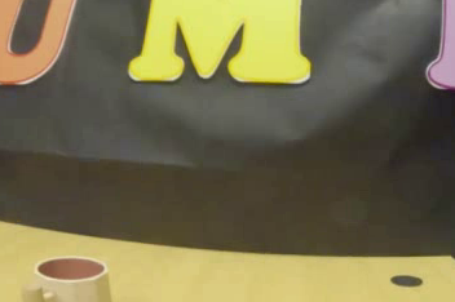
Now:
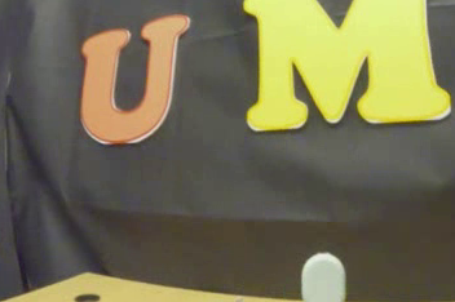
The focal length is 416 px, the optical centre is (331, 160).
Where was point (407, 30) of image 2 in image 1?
[283, 4]
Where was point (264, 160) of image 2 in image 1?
[138, 108]
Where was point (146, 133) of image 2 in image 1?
[34, 76]
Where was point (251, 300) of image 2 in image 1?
[114, 242]
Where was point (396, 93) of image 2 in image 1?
[263, 57]
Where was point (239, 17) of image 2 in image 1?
out of view
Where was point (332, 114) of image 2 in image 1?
[205, 70]
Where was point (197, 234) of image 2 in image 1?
[68, 176]
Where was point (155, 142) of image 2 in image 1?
[42, 85]
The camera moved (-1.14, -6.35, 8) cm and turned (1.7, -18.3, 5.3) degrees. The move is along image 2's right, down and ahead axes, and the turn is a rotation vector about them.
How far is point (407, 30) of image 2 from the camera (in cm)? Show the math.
Match in image 1: (283, 4)
Lens distortion: too large to triangulate
Depth by eye ≈ 65.1 cm
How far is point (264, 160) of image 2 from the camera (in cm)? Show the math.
Match in image 1: (138, 108)
Lens distortion: too large to triangulate
Depth by eye ≈ 72.1 cm
